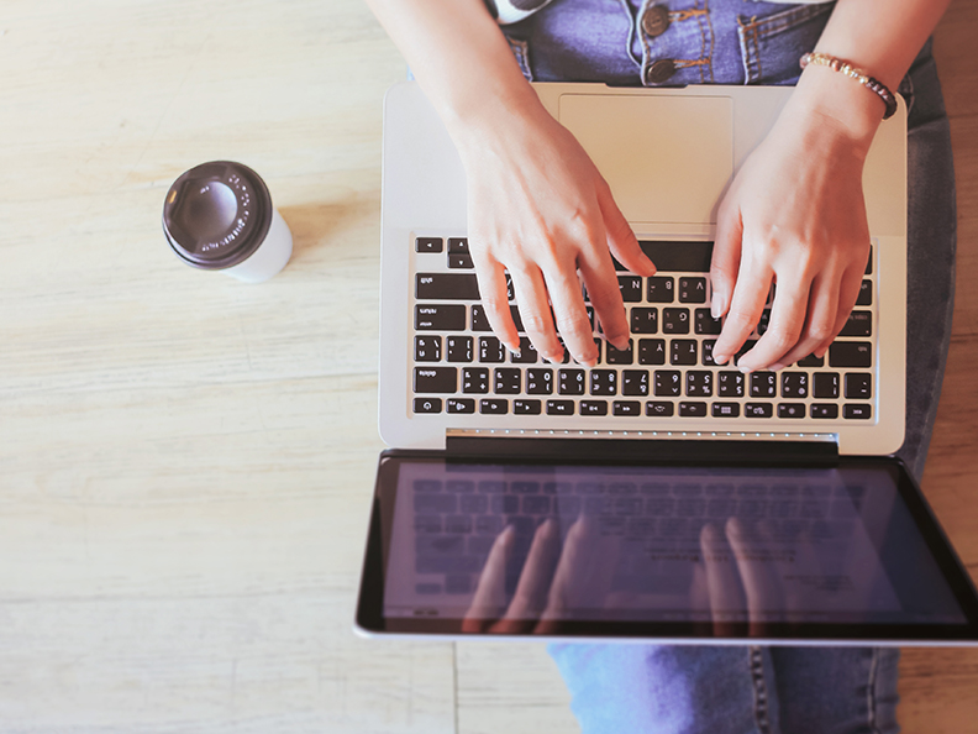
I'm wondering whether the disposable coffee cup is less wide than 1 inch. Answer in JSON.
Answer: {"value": false}
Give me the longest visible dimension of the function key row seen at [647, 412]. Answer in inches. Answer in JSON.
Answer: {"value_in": 10.8}
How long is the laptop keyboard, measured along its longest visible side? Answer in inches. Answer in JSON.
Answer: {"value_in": 10.9}
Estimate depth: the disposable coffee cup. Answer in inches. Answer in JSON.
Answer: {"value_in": 19.0}
